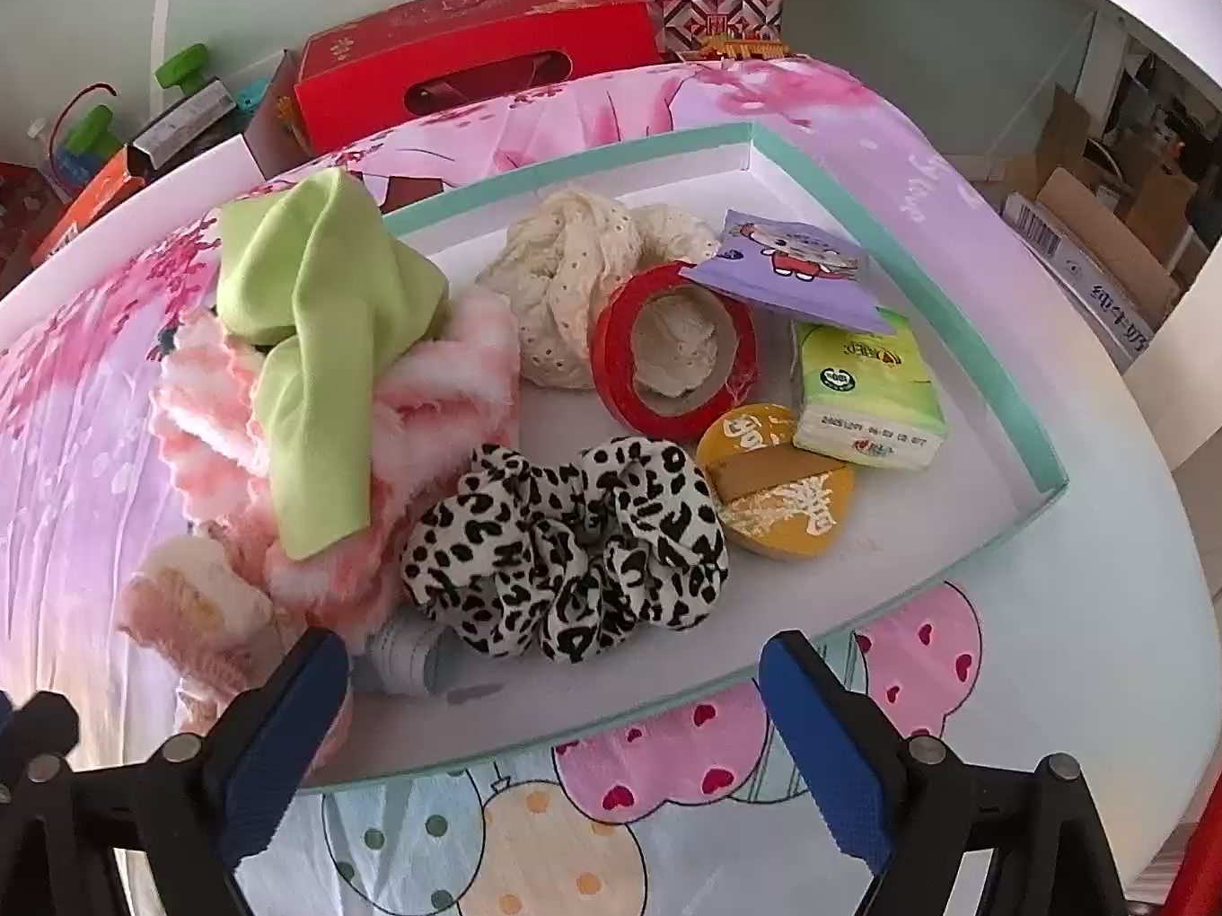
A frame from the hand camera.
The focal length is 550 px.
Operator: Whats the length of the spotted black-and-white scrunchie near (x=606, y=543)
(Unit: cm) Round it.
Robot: 8 cm
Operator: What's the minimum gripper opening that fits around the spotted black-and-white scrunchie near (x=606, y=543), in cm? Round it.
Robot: 5 cm
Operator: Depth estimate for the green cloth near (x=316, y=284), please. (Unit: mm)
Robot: 125 mm
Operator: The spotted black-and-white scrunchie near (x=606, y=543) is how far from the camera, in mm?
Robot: 149 mm
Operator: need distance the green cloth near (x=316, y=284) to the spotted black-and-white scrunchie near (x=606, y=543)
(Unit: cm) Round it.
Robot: 10 cm
